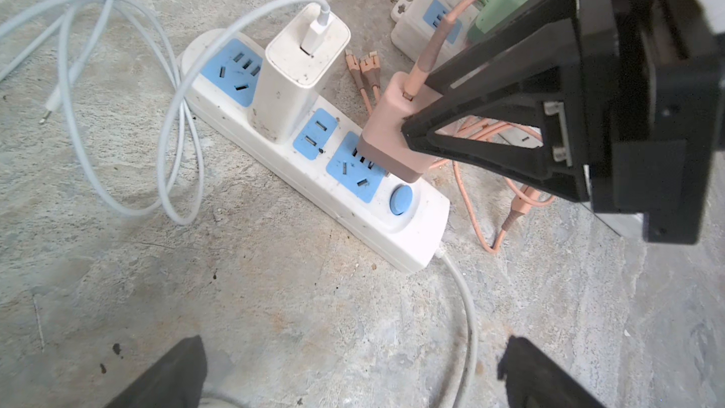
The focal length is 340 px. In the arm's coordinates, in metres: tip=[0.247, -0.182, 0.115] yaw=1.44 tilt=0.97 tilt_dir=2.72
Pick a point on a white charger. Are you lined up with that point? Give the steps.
White charger: pixel (301, 69)
Where the gripper would land if lowered vertically: (273, 347)
Error right in the image: about -0.016 m (measured parallel to the ground, though from here the point appears right of the landing spot)
Error up in the image: about 0.105 m
Image right, in the arm's axes = (cos(yaw), sin(yaw)) = (cos(1.44), sin(1.44)) = (0.130, 0.991)
Image up, in the arm's axes = (-sin(yaw), cos(yaw)) = (-0.991, 0.130)
Move = error right * image right + error up * image up = -0.016 * (0.130, 0.991) + 0.105 * (-0.991, 0.130) = (-0.106, -0.002) m
Goal = tip + move = (0.247, -0.182) + (-0.106, -0.002) = (0.141, -0.184) m
Length of the move = sqrt((-0.106)^2 + (-0.002)^2) = 0.106 m
Lined up (within 0.02 m)? 0.106 >= 0.02, so no
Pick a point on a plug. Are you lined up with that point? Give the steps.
Plug: pixel (390, 131)
Where the gripper would land if lowered vertically: (273, 347)
Error right in the image: about 0.037 m
Error up in the image: about 0.094 m
Image right, in the arm's axes = (cos(yaw), sin(yaw)) = (cos(1.44), sin(1.44)) = (0.130, 0.991)
Image up, in the arm's axes = (-sin(yaw), cos(yaw)) = (-0.991, 0.130)
Move = error right * image right + error up * image up = 0.037 * (0.130, 0.991) + 0.094 * (-0.991, 0.130) = (-0.088, 0.049) m
Goal = tip + move = (0.247, -0.182) + (-0.088, 0.049) = (0.159, -0.133) m
Length of the move = sqrt((-0.088)^2 + 0.049^2) = 0.101 m
Lined up (within 0.02 m)? 0.101 >= 0.02, so no
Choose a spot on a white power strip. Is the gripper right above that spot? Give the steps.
White power strip: pixel (410, 242)
Where the gripper would land if lowered vertically: (273, 347)
Error right in the image: about 0.073 m
Error up in the image: about 0.052 m
Image right, in the arm's axes = (cos(yaw), sin(yaw)) = (cos(1.44), sin(1.44)) = (0.130, 0.991)
Image up, in the arm's axes = (-sin(yaw), cos(yaw)) = (-0.991, 0.130)
Move = error right * image right + error up * image up = 0.073 * (0.130, 0.991) + 0.052 * (-0.991, 0.130) = (-0.042, 0.079) m
Goal = tip + move = (0.247, -0.182) + (-0.042, 0.079) = (0.205, -0.103) m
Length of the move = sqrt((-0.042)^2 + 0.079^2) = 0.089 m
Lined up (within 0.02 m)? 0.089 >= 0.02, so no
